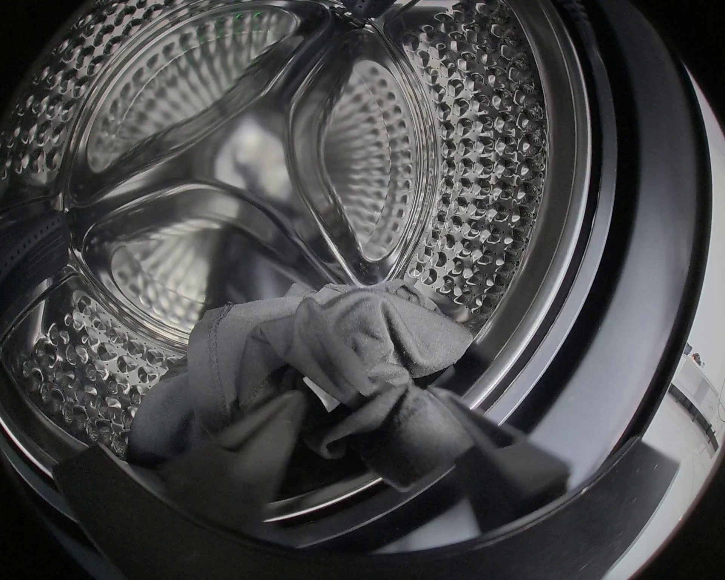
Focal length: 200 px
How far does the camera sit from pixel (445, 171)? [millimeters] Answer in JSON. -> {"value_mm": 260}
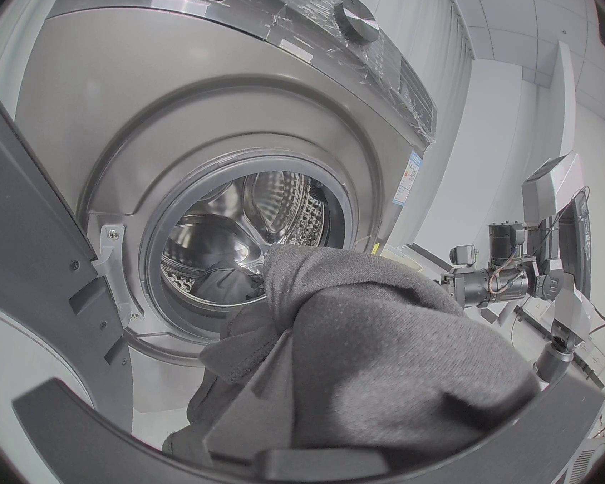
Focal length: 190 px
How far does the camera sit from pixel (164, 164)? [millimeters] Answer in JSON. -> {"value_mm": 131}
